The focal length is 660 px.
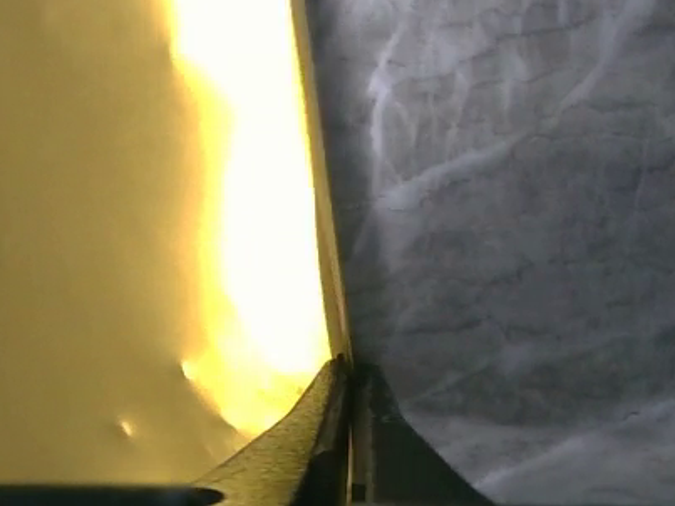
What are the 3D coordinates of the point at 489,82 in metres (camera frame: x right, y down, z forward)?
(0.028, -0.031, 0.122)

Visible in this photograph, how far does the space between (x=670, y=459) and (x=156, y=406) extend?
12.2 cm

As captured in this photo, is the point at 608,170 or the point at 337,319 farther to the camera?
the point at 337,319

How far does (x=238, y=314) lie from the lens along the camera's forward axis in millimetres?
146

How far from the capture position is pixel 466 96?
12.3 centimetres

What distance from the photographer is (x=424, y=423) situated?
0.498 ft

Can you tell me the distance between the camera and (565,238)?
0.422 feet

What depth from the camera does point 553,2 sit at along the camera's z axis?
0.375 ft

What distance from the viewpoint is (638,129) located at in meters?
0.118

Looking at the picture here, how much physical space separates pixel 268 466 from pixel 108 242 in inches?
3.11

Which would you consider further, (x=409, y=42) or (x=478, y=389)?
(x=478, y=389)

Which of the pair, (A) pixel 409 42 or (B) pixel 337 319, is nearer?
(A) pixel 409 42

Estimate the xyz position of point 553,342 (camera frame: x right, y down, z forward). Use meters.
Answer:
(0.047, 0.019, 0.137)

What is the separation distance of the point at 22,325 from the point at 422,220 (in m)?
0.098

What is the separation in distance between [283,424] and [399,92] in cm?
6.5

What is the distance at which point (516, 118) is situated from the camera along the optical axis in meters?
0.123

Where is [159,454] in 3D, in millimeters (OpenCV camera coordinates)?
(-45, 51, 166)

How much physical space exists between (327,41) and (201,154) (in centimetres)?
3.3

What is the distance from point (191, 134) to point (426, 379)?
73 millimetres

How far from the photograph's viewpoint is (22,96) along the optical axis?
137 millimetres

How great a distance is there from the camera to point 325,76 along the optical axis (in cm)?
12.8
